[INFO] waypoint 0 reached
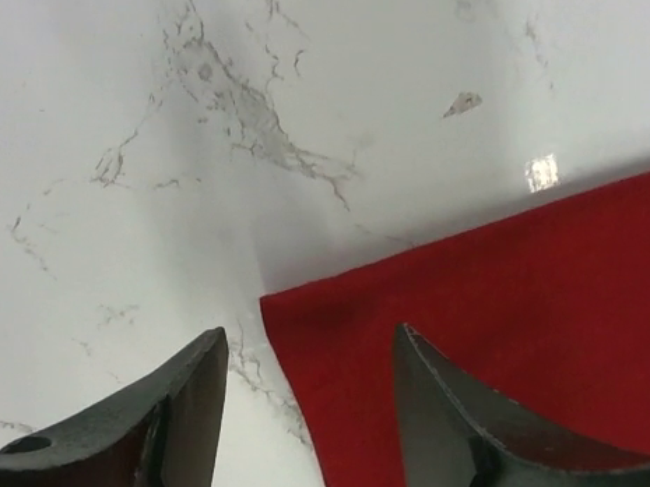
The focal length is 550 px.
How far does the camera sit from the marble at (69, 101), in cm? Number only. 16.6
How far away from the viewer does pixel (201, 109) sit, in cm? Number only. 16.8
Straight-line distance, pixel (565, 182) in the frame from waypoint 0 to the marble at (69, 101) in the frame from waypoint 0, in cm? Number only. 15.6
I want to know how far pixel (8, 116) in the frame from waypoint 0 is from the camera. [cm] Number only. 16.7
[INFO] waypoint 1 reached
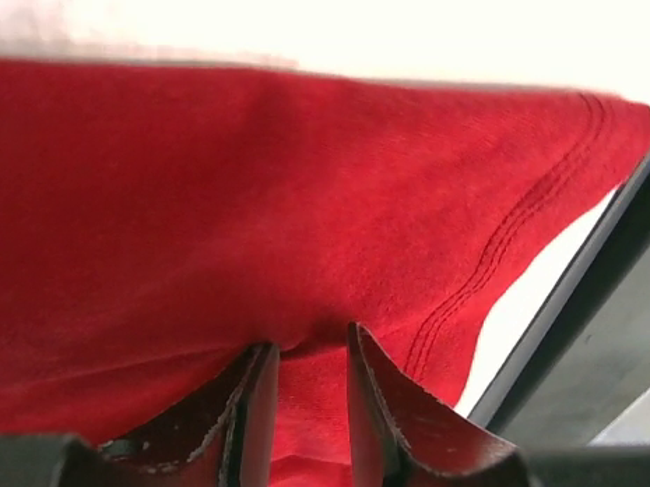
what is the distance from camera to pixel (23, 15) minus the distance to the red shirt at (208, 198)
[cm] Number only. -3.3
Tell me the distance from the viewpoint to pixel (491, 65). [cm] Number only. 11.5
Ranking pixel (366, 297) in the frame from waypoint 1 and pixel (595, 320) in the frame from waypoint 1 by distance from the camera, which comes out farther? pixel (595, 320) in the frame from waypoint 1
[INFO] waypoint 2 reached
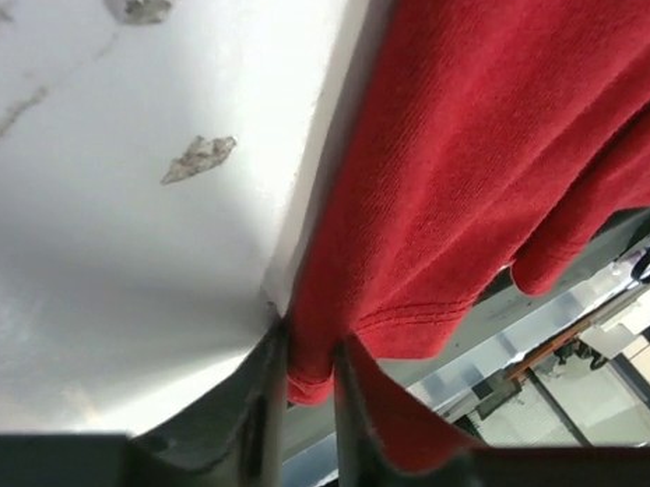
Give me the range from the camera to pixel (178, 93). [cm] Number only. 6.5
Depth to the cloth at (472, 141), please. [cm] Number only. 11.3
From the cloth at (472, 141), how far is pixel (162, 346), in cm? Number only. 7.8
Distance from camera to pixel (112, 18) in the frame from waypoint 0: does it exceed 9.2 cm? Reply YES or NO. YES.
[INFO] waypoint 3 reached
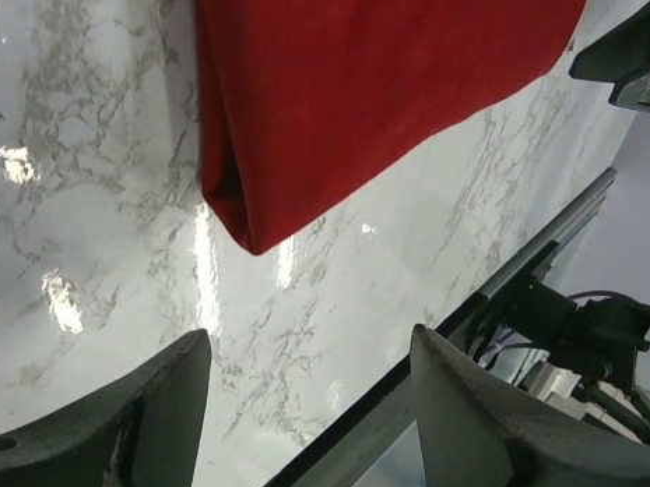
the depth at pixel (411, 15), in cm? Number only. 17.9
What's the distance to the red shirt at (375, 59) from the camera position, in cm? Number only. 17.2
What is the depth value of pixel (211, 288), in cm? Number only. 20.1
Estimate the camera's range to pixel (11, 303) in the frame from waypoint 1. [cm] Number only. 10.7
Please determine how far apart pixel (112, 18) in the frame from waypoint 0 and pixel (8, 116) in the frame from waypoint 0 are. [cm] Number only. 4.5
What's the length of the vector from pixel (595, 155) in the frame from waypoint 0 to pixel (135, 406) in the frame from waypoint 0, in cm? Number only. 15.4
